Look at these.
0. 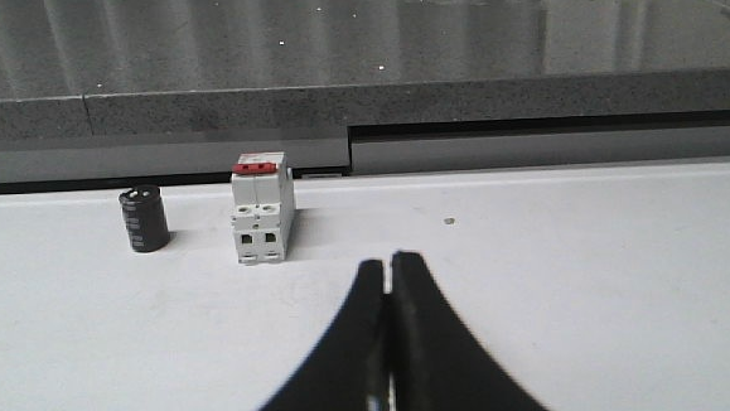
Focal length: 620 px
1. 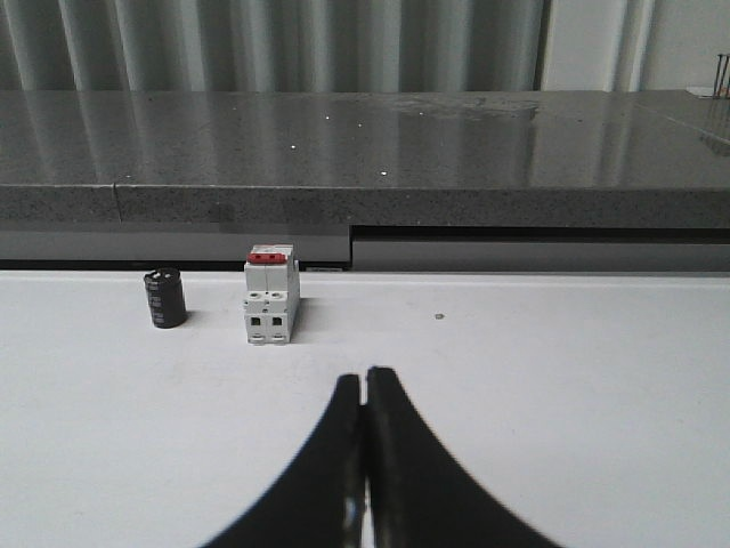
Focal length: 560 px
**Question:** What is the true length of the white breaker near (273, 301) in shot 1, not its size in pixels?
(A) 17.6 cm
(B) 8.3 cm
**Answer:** B

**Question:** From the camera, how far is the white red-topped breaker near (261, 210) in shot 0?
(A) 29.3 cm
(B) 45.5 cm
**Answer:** B

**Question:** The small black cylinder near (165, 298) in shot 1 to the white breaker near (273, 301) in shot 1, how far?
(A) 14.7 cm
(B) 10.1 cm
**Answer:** B

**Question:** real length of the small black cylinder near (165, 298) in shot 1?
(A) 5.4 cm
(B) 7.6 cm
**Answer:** A

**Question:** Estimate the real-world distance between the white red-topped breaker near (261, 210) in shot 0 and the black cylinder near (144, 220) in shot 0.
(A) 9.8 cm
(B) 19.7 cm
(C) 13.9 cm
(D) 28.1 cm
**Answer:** A

